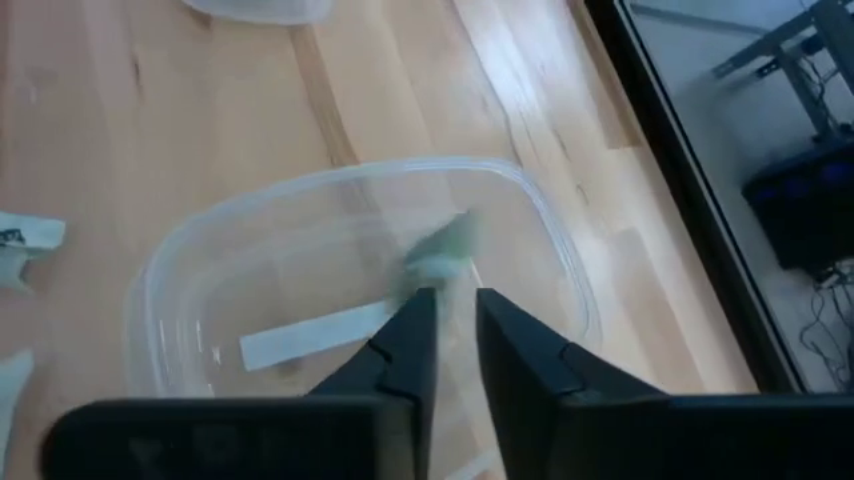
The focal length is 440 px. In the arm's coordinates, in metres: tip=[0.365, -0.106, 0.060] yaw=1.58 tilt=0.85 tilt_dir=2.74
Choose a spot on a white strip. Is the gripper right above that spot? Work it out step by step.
White strip: pixel (314, 335)
Spot straight below the gripper: (374, 350)
Offset right in the picture ~ -0.024 m
Offset up in the picture ~ 0.003 m
Picture right, in the arm's axes = (cos(yaw), sin(yaw)) = (cos(1.58), sin(1.58)) = (-0.009, 1.000)
Picture up, in the arm's axes = (-sin(yaw), cos(yaw)) = (-1.000, -0.009)
Move = offset right * picture right + offset up * picture up = -0.024 * (-0.009, 1.000) + 0.003 * (-1.000, -0.009) = (-0.003, -0.024) m
Goal = tip + move = (0.365, -0.106) + (-0.003, -0.024) = (0.362, -0.130) m
Distance to move = sqrt((-0.003)**2 + (-0.024)**2) = 0.024 m
Lined up (within 0.02 m)? 0.024 >= 0.02, so no
